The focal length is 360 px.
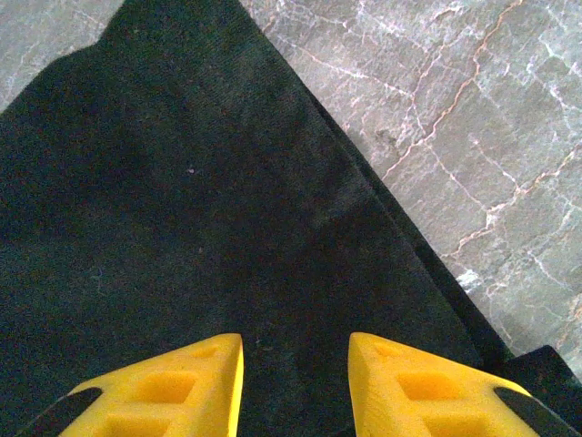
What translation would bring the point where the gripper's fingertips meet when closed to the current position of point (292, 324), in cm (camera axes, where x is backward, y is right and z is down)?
(-1.0, -0.1, -0.3)

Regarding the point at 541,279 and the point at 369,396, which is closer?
the point at 369,396

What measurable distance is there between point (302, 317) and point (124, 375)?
50 mm

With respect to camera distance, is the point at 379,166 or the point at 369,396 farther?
the point at 379,166

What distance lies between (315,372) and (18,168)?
10.5 cm

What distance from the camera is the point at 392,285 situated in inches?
4.00

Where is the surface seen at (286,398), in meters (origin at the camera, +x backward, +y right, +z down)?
(-0.107, -0.002, 0.055)

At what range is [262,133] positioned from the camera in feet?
0.326

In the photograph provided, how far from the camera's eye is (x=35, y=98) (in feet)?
0.332

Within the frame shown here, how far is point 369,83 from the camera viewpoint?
10.2cm

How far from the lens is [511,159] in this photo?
0.103 metres

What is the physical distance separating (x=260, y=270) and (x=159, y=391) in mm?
41

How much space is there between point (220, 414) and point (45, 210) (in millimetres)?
79

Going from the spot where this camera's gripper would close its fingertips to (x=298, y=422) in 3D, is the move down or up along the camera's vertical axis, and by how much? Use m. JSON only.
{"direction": "down", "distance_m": 0.028}

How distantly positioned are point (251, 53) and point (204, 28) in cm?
1.5

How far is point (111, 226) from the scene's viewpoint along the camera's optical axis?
0.340ft

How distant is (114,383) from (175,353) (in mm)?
15

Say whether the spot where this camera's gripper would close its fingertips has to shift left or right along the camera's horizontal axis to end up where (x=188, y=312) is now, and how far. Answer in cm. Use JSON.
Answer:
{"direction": "left", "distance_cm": 3.2}

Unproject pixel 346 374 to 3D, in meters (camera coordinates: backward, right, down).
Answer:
(-0.105, 0.015, 0.047)

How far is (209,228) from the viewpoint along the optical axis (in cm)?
10.2

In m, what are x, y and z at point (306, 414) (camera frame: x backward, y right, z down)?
(-0.107, 0.004, 0.060)

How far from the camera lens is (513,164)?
0.340ft

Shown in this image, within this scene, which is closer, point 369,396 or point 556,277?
point 369,396

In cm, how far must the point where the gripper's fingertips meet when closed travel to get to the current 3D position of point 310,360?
1.5

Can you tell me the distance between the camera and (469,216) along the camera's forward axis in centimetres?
10.6
